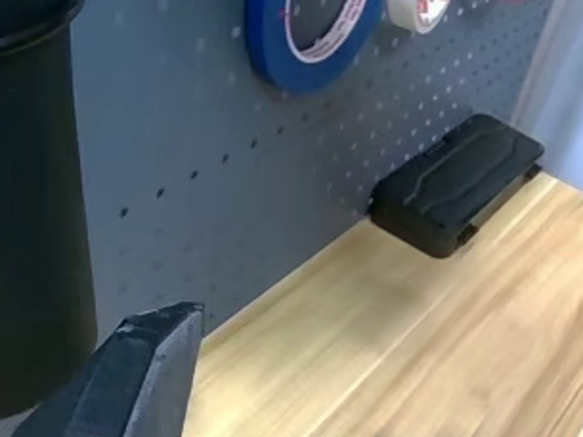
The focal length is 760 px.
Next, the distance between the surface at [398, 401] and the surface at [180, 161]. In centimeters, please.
About 22.1 cm.
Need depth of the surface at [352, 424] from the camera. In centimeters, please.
Around 47.1 cm.
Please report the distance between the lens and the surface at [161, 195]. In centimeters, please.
Around 38.1 cm.
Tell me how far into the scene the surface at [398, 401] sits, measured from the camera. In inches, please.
19.3 in.
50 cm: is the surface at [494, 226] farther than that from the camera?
yes
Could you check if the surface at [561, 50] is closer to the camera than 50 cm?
no
